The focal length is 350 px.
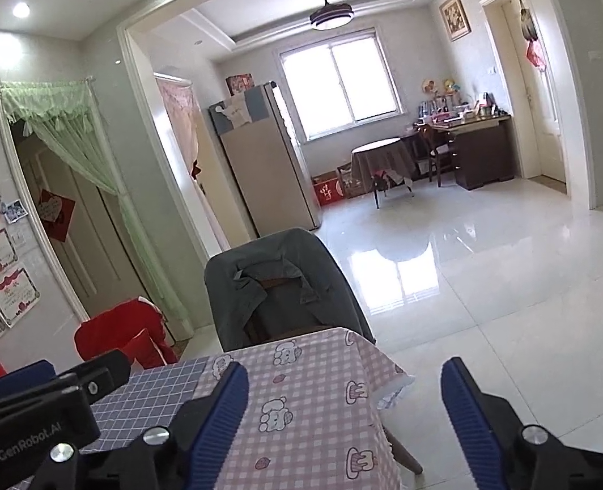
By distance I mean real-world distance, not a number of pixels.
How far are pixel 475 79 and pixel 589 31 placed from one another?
206.0cm

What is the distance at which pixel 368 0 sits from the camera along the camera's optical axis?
385.9 cm

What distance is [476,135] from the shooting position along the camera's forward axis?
131.80 inches

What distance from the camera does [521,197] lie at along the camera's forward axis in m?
2.863

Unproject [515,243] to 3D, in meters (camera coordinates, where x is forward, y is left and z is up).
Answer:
(2.164, -1.521, 0.043)

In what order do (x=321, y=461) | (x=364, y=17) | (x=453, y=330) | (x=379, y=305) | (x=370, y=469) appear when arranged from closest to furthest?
1. (x=370, y=469)
2. (x=321, y=461)
3. (x=453, y=330)
4. (x=379, y=305)
5. (x=364, y=17)

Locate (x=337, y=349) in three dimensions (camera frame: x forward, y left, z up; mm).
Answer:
(666, -69, -206)

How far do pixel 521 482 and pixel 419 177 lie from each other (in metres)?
4.696

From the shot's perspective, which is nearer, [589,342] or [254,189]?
[589,342]

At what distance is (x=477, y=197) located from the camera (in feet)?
10.584

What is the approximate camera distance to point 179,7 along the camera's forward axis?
78.71 inches

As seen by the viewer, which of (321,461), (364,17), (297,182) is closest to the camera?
(321,461)

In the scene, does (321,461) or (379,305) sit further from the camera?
(379,305)

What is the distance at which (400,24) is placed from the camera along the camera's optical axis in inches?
167.04

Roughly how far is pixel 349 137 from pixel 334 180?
70.6 centimetres

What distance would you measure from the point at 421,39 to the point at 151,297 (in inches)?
189.08

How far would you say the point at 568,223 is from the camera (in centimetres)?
209.3

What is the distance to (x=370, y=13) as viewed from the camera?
4172 mm

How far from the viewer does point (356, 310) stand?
135.8 cm

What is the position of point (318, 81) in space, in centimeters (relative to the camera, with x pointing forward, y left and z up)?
(465.0, -18.6, 236.6)

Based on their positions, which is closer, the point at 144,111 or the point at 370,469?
the point at 370,469

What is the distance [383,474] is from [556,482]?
0.447 metres

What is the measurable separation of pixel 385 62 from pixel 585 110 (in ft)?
10.314
